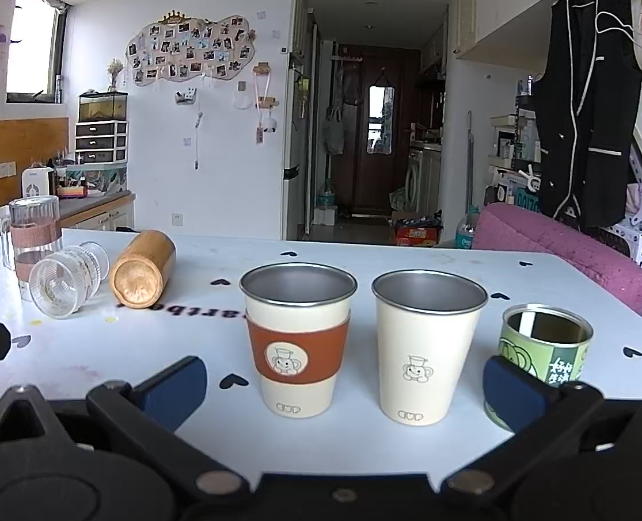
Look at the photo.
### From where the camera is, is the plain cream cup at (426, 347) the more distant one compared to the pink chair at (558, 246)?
No.

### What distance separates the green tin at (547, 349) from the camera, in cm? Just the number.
26.2

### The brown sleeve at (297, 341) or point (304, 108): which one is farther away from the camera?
point (304, 108)

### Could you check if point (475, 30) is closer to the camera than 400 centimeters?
Yes.

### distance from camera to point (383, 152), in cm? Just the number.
456.3

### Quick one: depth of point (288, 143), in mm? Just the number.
2652

